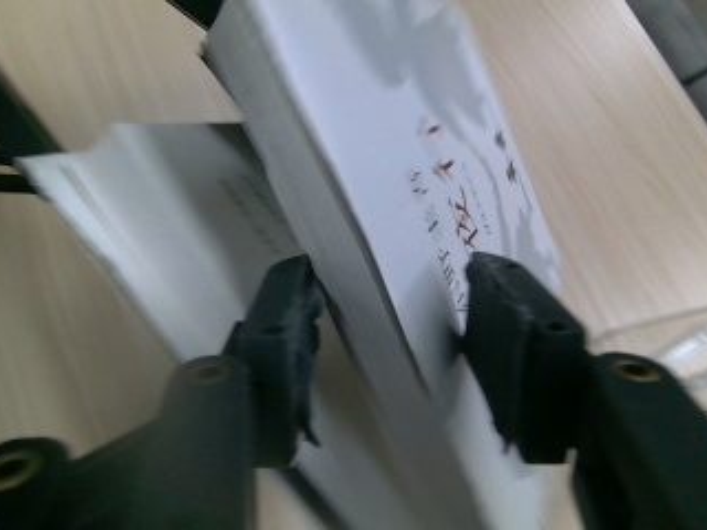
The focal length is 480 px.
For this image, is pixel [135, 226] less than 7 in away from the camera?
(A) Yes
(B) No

(A) Yes

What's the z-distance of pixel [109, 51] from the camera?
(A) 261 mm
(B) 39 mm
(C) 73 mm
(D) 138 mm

(A) 261 mm

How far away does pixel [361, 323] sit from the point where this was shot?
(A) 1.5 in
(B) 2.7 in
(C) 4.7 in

(C) 4.7 in

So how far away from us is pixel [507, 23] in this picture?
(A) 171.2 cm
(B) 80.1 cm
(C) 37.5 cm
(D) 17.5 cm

(C) 37.5 cm

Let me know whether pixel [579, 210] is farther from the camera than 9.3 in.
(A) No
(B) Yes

(B) Yes

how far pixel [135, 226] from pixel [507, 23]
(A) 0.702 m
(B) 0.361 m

(B) 0.361 m

